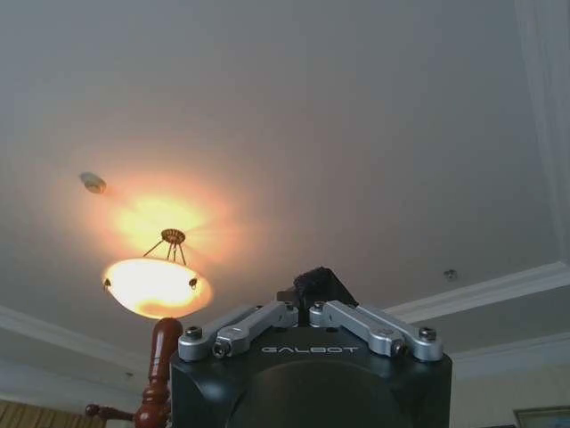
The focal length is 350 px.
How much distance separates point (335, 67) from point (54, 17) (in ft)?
3.23

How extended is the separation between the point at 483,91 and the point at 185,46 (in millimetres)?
1144

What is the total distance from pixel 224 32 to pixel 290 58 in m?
0.25

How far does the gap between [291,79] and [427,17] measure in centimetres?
50.5

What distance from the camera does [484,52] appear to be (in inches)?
48.67

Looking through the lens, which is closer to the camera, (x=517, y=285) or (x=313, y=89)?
(x=313, y=89)

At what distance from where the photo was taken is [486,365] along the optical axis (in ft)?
9.75

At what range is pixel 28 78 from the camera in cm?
133.6

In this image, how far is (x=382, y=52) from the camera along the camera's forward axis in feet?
4.08

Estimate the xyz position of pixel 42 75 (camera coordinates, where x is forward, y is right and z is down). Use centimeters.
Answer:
(133.1, -92.1, -54.5)

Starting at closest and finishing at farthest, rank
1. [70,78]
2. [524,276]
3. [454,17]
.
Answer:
[454,17]
[70,78]
[524,276]

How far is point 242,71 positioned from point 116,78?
19.49 inches

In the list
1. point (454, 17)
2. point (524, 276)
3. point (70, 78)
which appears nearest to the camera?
point (454, 17)

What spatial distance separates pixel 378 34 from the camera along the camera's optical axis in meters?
1.20

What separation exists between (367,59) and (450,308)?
1.95 m

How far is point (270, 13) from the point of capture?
1.16 metres

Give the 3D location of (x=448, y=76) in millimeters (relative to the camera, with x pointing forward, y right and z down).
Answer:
(1311, 634, -532)

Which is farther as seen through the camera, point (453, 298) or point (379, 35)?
point (453, 298)

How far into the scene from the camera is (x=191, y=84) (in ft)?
4.45

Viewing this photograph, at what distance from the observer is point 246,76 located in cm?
132.4

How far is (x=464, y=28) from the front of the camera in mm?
1182

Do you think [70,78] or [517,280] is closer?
[70,78]

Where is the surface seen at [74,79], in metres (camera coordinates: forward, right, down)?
(1.348, -0.807, -0.534)
